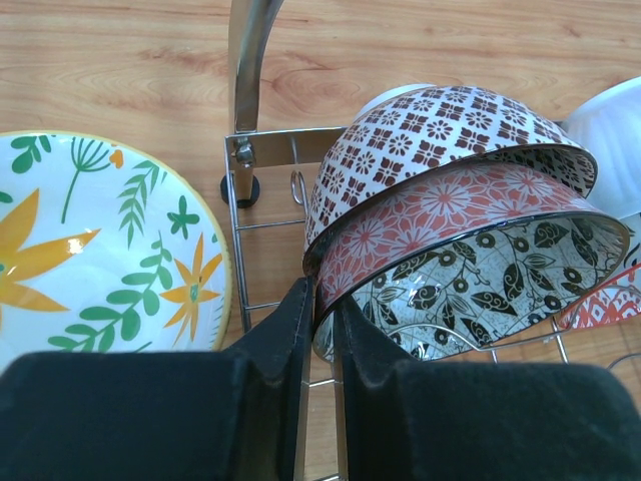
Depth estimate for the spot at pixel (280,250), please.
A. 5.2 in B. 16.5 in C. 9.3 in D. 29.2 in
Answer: C.
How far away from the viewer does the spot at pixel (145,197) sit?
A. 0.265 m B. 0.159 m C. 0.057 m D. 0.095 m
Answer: B.
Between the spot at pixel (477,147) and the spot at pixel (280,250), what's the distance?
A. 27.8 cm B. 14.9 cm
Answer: B.
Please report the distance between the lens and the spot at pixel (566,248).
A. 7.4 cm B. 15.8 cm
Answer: B.
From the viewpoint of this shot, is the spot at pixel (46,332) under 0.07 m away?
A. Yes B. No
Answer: B.
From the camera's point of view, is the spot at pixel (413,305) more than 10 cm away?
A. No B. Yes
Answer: B.
